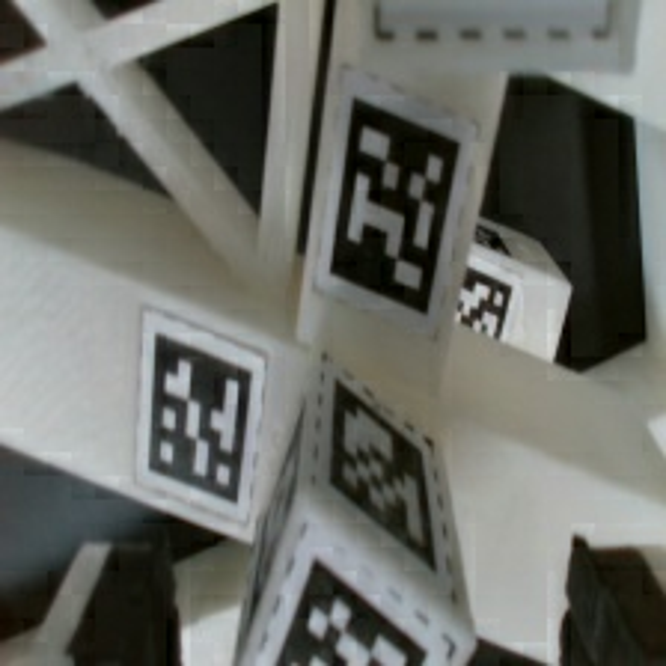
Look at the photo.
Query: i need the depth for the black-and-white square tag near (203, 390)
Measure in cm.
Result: The camera is 9.8 cm from the black-and-white square tag near (203, 390).
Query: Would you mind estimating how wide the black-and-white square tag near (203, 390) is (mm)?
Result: Around 26 mm across.
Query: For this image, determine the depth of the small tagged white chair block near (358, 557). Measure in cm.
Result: Estimated at 6.9 cm.
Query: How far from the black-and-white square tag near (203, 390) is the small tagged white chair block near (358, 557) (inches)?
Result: Somewhere around 1.7 in.
